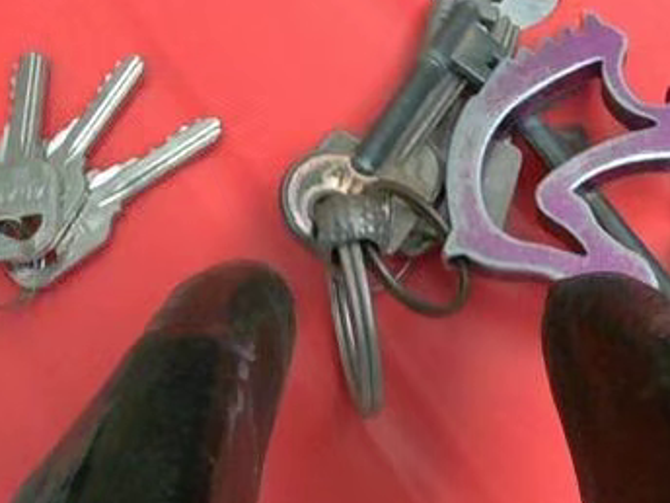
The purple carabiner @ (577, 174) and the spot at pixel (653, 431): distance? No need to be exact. Approx. 0.07 metres
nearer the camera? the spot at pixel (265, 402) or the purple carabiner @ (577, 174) The spot at pixel (265, 402)
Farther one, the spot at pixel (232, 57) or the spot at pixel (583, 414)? The spot at pixel (232, 57)
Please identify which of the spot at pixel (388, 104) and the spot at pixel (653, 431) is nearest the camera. The spot at pixel (653, 431)
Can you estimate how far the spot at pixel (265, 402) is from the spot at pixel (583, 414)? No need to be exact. Approx. 0.04 metres
